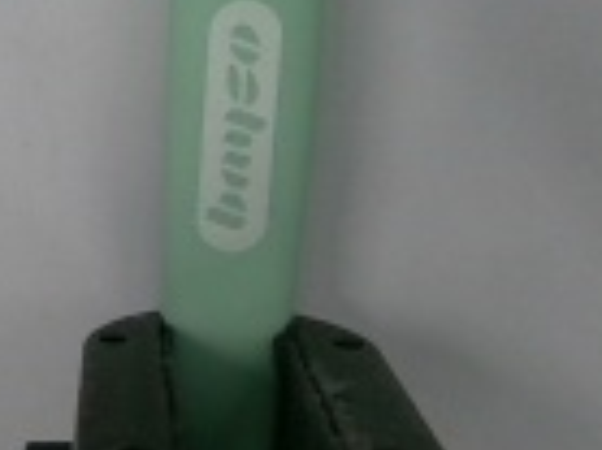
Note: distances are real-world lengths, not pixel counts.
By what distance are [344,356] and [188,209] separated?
2.0 cm

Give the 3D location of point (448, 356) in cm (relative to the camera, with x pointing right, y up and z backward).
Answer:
(1.8, -1.7, -12.2)

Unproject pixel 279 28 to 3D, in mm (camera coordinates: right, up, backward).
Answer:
(-2, 17, -86)

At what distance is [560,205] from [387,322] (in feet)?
0.082

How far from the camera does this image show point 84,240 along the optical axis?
4.53 inches

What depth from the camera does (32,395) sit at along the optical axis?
11.6 cm

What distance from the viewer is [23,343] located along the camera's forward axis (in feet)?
0.377

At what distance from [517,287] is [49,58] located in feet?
0.209

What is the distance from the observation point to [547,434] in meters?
0.125

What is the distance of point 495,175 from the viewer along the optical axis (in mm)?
121

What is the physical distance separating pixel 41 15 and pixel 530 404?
7.8 cm

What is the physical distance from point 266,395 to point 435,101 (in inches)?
1.78

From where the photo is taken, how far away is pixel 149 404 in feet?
0.259

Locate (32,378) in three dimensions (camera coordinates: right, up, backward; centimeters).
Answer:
(-3.4, -2.0, -11.5)

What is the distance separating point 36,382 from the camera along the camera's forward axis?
116 millimetres

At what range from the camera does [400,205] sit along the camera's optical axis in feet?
0.393

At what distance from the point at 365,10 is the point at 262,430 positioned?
53 mm

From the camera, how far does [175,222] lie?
89 mm
